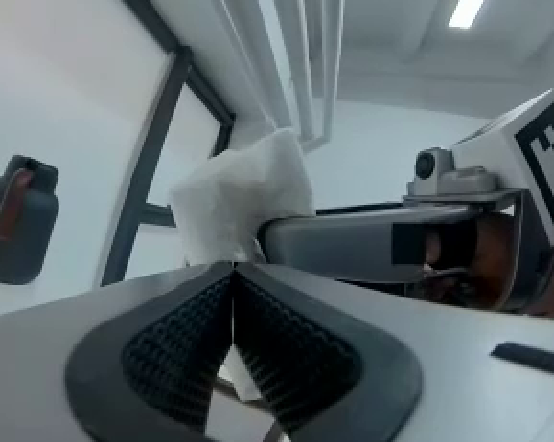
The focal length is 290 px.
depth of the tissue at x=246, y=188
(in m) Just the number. 0.13
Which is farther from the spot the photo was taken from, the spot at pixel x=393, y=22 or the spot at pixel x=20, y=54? spot at pixel x=393, y=22
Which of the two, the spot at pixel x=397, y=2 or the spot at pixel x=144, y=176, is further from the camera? spot at pixel x=397, y=2
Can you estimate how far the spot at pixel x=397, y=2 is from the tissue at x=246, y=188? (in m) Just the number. 3.30
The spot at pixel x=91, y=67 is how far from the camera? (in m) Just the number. 0.84
